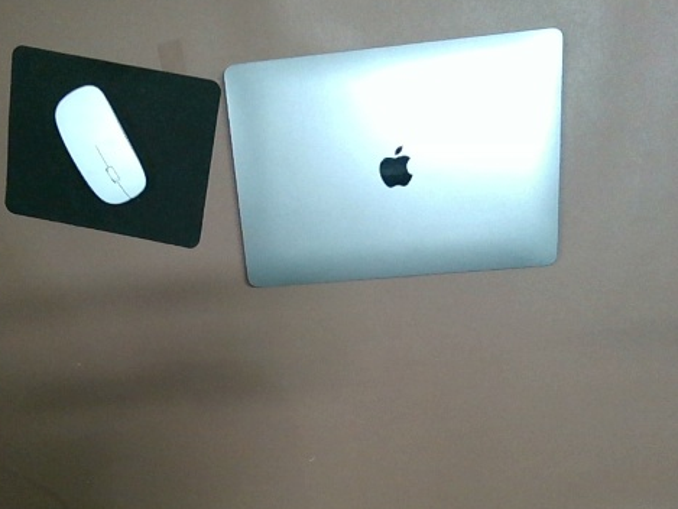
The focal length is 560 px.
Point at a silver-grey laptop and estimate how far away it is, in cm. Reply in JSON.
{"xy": [396, 161], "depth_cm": 52.7}
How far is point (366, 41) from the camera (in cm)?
50.9
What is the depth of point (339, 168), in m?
0.533
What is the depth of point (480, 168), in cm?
52.2
